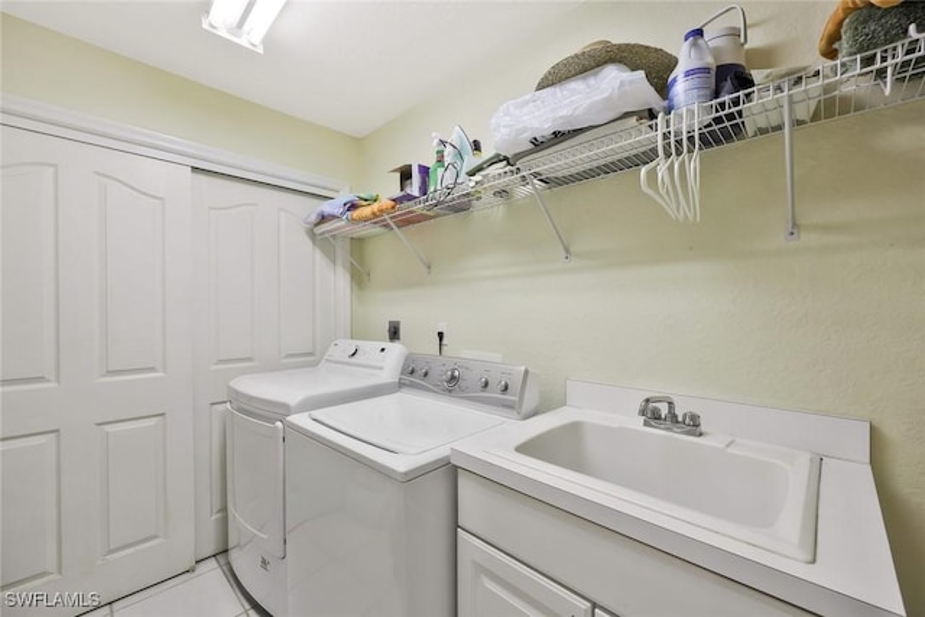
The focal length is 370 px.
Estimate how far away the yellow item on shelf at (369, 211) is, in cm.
181.2
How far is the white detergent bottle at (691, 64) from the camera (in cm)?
90.6
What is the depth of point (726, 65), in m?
0.98
